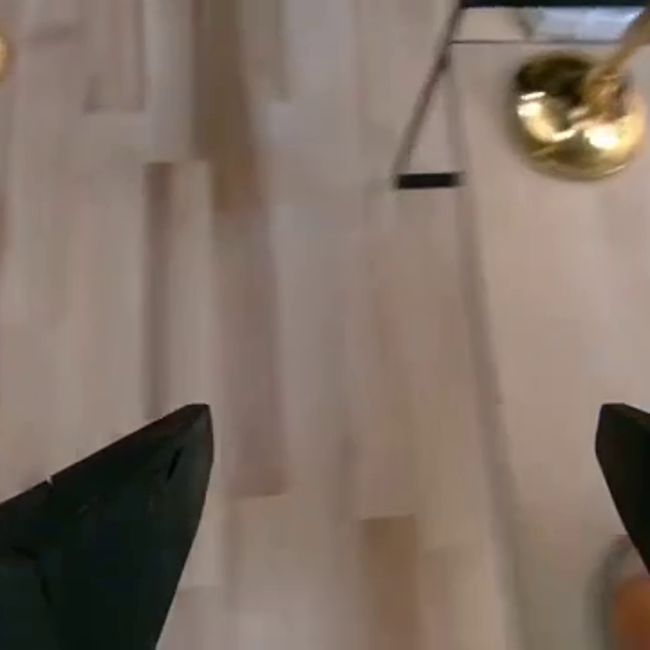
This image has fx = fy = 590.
Which way should you move, and how far in each direction, so you point directly at the gold candlestick at 580,114?
0.087m right, 0.054m up.
At what distance from the camera does the gold candlestick at 580,114 appear?
0.264m.
